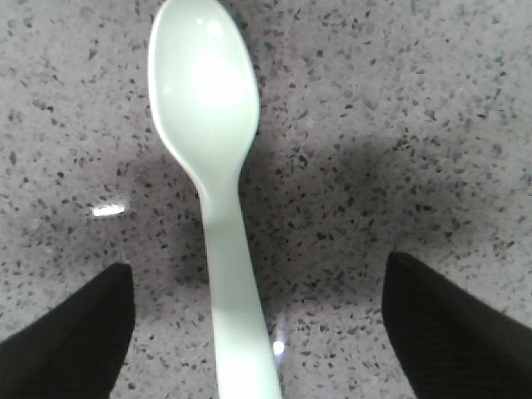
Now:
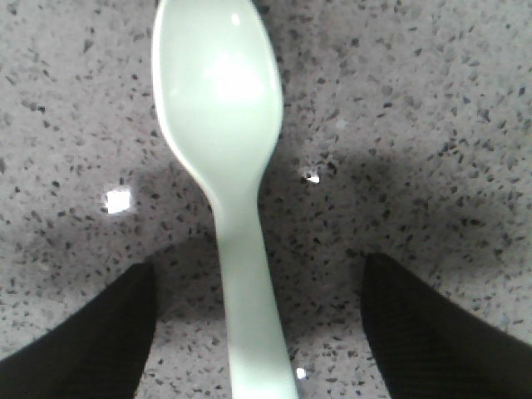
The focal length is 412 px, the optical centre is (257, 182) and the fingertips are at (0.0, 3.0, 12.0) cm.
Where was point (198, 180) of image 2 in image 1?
[186, 170]
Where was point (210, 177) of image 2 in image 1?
[197, 167]
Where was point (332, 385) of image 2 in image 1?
[306, 358]
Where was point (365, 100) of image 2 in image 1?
[330, 102]
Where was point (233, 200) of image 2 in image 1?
[217, 188]
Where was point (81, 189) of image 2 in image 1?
[83, 179]
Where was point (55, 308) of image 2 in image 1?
[56, 288]
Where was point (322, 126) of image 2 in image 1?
[294, 124]
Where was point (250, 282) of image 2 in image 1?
[232, 261]
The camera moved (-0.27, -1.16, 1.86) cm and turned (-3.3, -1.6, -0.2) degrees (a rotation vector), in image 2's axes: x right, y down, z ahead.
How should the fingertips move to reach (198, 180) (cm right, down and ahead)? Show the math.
Match in image 1: (186, 170)
Lens distortion: small
Without the rotation = (186, 170) rotated by (3.3, 1.6, 0.2) degrees = (198, 146)
Parallax in y = 146 - 180 = -34 px
Pixels from centre = 146 - 182 = -36 px
Depth = (focal length * move down - pixels from centre * move ahead) / parallax = (412 * (-1.16) - (-36) * 1.86) / (-34) = (-477.92 - (-66.96)) / (-34) = -410.96 / (-34) = 12.1 cm
Right of the camera = (x - centre x) * depth / focal length = (198 - 257) * 12.1 / 412 = -1.7 cm
Down from the camera = (y - centre y) * depth / focal length = (180 - 182) * 12.1 / 412 = -0.1 cm
Offset = (right, down, depth) - fingertips = (-1.7, -0.1, 12.1) - (0.0, 3.0, 12.0) = (-1.7, -3.1, 0.1) cm
If I closed now, would that point be between the fingertips? no
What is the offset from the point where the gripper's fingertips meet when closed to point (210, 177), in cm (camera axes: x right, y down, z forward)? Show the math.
Match in image 1: (197, 167)
Lens distortion: small
Without the rotation = (197, 167) rotated by (3.3, 1.6, 0.2) degrees = (209, 143)
Parallax in y = 143 - 177 = -34 px
Pixels from centre = 143 - 182 = -39 px
Depth = (focal length * move down - pixels from centre * move ahead) / parallax = (412 * (-1.16) - (-39) * 1.86) / (-34) = (-477.92 - (-72.54)) / (-34) = -405.38 / (-34) = 11.9 cm
Right of the camera = (x - centre x) * depth / focal length = (210 - 257) * 11.9 / 412 = -1.4 cm
Down from the camera = (y - centre y) * depth / focal length = (177 - 182) * 11.9 / 412 = -0.1 cm
Offset = (right, down, depth) - fingertips = (-1.4, -0.1, 11.9) - (0.0, 3.0, 12.0) = (-1.4, -3.1, -0.1) cm
If I closed now, would that point be between the fingertips? no
